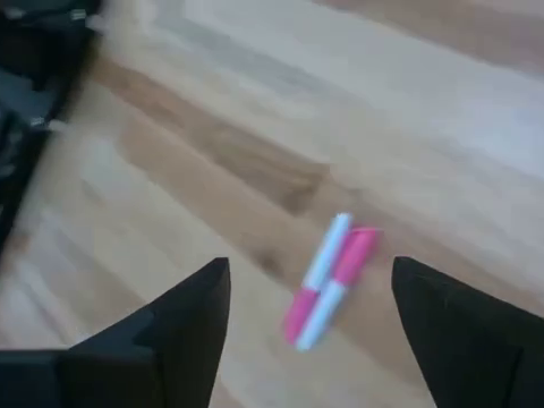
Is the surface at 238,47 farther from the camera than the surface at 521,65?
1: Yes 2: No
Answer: 1
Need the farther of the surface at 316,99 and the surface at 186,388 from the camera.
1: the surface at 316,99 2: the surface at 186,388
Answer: 1
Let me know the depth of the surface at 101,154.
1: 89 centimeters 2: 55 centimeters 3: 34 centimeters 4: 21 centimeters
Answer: 3
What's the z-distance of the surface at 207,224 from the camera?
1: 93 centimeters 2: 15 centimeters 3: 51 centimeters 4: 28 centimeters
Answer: 4
